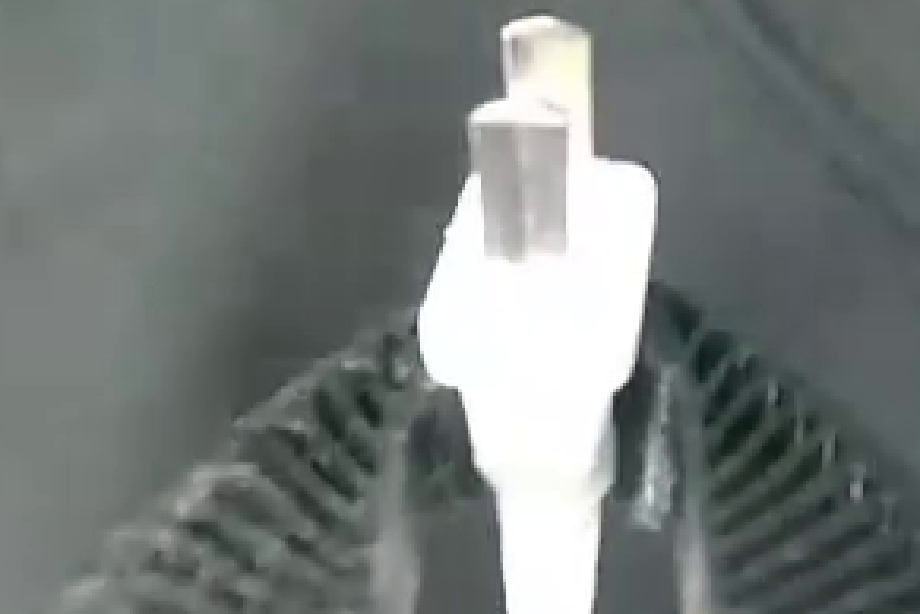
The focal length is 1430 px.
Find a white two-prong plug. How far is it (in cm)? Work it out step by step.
Location: (542, 254)
Opposite edges: (426, 309), (637, 346)
Span in pixels = sqrt((637 - 426)**2 + (346 - 309)**2) = 214 px
Real span ~ 1.7 cm
Distance from the camera = focal length * real span / span in pixels = 1430 * 1.7 / 214 = 11.4 cm
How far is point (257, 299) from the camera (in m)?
0.23
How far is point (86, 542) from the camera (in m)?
0.25
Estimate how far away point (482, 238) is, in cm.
11.0
